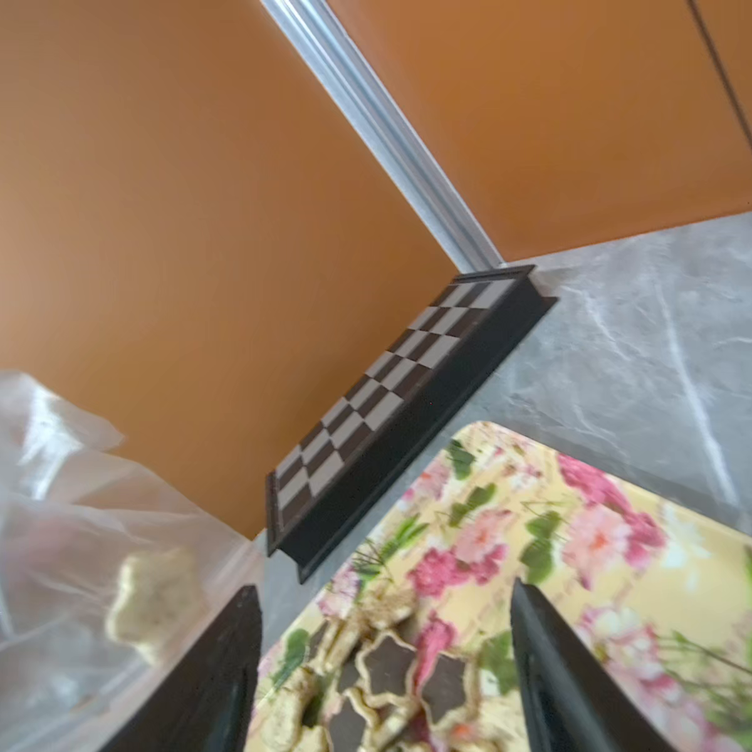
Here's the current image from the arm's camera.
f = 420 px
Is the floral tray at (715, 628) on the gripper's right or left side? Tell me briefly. Right, no doubt.
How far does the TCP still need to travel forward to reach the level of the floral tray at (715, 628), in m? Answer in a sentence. It's 0.026 m.
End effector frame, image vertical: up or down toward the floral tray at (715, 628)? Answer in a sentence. Go down to aim at the floral tray at (715, 628).
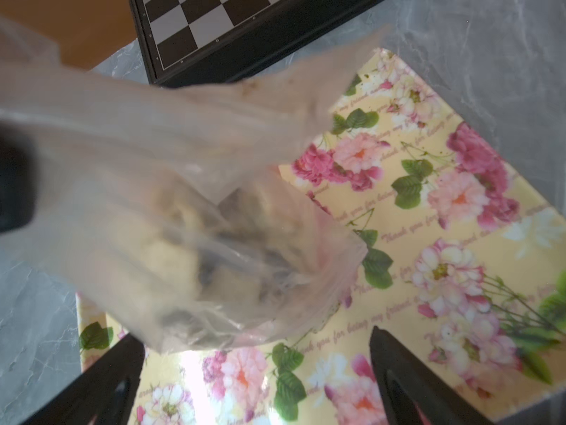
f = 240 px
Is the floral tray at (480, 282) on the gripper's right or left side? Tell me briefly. Right, no doubt.
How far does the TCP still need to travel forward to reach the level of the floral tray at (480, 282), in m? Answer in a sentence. It's 0.040 m.
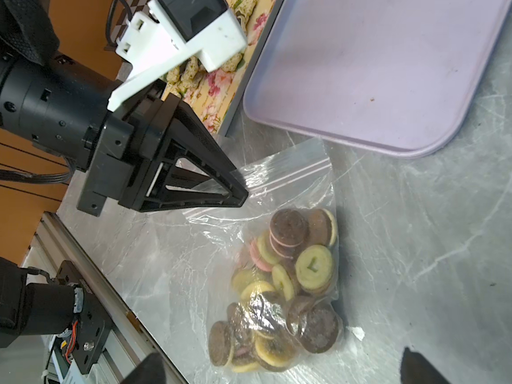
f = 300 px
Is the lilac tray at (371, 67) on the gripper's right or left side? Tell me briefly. Right, no doubt.
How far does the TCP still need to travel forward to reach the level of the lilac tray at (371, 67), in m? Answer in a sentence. It's 0.218 m.
